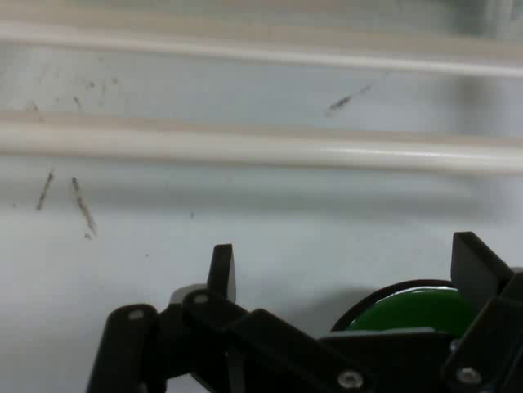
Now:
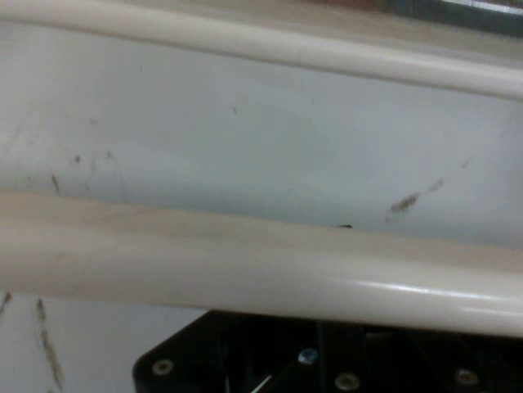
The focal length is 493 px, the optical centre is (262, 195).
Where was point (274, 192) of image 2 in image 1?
[239, 100]
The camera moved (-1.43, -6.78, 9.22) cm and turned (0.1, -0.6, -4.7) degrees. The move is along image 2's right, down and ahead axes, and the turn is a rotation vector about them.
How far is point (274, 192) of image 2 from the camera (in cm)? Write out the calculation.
Same point in image 1: (239, 100)
Lens distortion: small
With the camera's turn undone = (239, 100) rotated by (-0.1, 0.6, 4.7) degrees = (252, 100)
Parallax in y = 100 - 192 = -92 px
Pixels from centre = 100 - 195 = -95 px
Depth = (focal length · move down - pixels from centre · move ahead) / parallax = (493 · (-6.78) - (-95) · 9.22) / (-92) = (-3342.54 - (-875.9)) / (-92) = -2466.64 / (-92) = 26.8 cm
